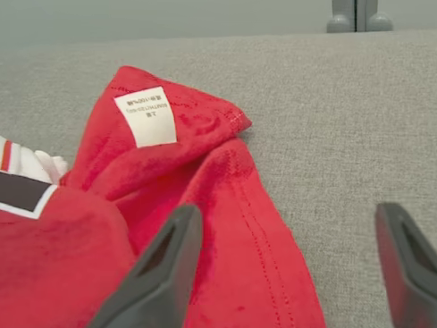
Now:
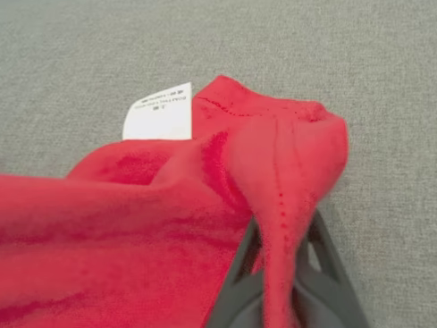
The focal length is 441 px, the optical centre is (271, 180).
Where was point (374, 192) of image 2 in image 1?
out of view
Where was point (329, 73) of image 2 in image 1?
out of view
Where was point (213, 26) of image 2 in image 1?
[320, 73]
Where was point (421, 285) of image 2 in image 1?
out of view
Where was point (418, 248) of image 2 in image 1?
out of view
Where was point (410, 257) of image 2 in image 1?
out of view
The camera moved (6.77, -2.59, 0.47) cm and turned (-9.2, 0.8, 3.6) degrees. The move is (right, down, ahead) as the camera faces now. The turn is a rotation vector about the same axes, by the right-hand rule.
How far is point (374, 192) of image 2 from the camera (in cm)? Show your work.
Match in image 1: out of view, so can't triangulate
Estimated depth ≈ 20.7 cm
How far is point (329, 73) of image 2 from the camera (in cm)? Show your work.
Match in image 1: out of view, so can't triangulate
Estimated depth ≈ 26.1 cm
